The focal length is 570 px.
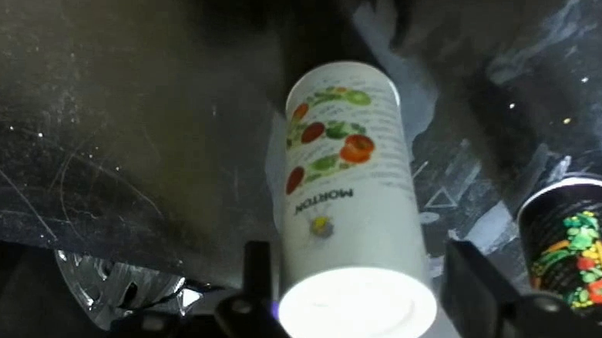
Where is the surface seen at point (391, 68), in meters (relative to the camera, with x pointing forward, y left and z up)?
(0.197, -0.030, 0.034)

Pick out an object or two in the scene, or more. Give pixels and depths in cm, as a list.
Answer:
- white container (354, 233): 14.8 cm
- black can (590, 249): 20.4 cm
- black table (15, 95): 20.1 cm

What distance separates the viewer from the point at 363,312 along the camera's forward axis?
0.501 ft

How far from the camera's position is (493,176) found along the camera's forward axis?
0.232 metres

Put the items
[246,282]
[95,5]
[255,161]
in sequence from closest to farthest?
1. [246,282]
2. [95,5]
3. [255,161]

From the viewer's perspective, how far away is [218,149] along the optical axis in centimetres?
22.2

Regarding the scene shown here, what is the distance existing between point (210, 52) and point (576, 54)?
0.120 meters

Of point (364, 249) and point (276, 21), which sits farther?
point (276, 21)

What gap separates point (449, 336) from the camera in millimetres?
304

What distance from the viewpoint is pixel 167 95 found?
0.668 ft

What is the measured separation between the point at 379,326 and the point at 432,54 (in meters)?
0.092

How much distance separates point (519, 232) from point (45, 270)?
71.1cm

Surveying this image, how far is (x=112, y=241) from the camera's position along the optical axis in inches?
10.32

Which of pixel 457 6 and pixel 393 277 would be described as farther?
pixel 457 6

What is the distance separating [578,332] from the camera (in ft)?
0.384

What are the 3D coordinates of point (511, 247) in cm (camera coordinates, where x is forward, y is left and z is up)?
(25.9, -9.4, -3.6)

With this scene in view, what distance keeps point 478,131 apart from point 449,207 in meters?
0.041

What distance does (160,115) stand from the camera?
0.210 metres
